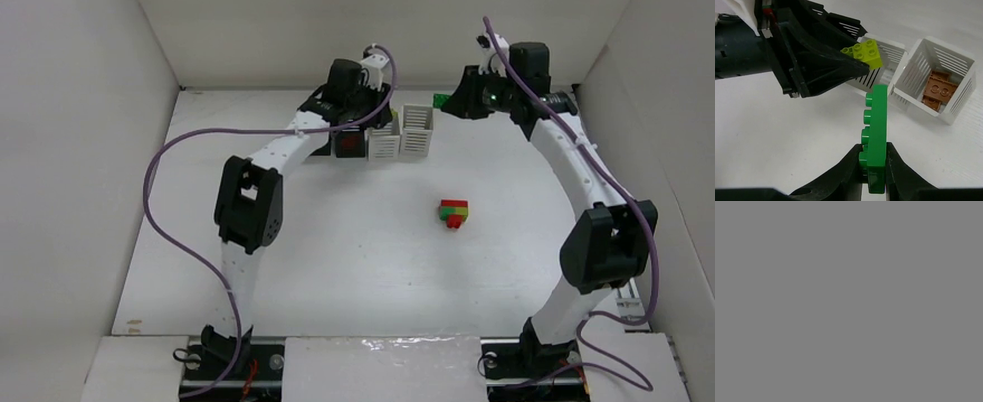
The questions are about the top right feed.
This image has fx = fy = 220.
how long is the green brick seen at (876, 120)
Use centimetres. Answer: 6.8 centimetres
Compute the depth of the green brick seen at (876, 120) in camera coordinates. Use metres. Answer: 0.130 metres
